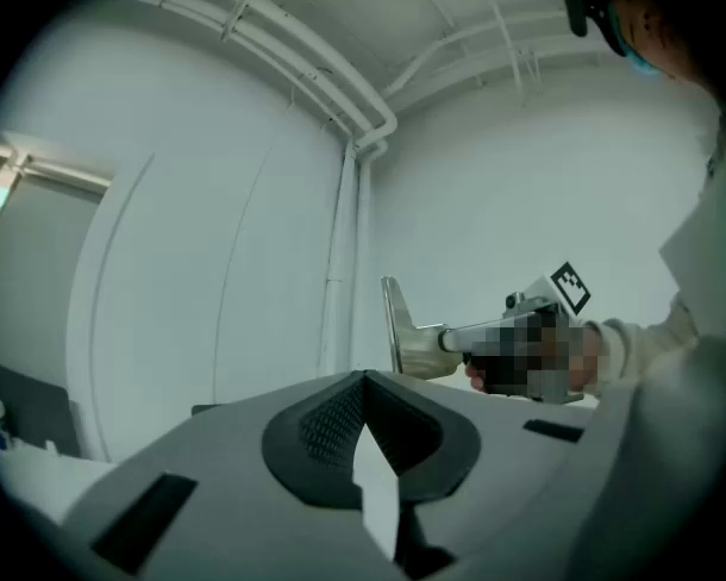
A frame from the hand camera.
[request] Distance of the surface at (x=273, y=301) from the lens in millimetres?
[reply] 794 millimetres
[request] Farther one, the surface at (x=352, y=269) or the surface at (x=262, y=275)?
[reply] the surface at (x=352, y=269)
[request] Depth to the surface at (x=370, y=286), please. Answer in millimetres.
[reply] 1192 millimetres
[request] What's the camera depth reading for the surface at (x=266, y=376) in millimetres?
[reply] 719 millimetres
